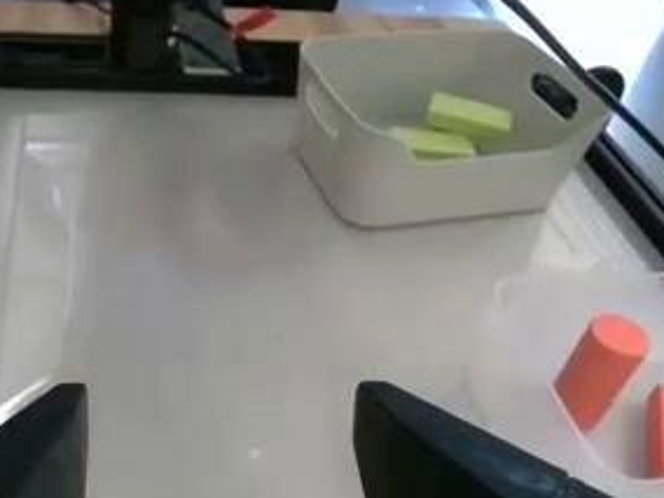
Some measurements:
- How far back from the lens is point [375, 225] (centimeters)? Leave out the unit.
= 54.6
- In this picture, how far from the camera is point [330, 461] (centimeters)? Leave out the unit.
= 39.3
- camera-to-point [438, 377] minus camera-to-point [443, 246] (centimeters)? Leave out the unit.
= -9.6
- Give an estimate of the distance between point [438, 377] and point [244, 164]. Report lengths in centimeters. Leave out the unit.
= 22.6
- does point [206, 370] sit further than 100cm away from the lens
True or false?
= False
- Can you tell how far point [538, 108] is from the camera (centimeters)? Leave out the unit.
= 62.7
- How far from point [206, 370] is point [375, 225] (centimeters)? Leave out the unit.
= 17.9
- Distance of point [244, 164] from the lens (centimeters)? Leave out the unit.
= 58.2
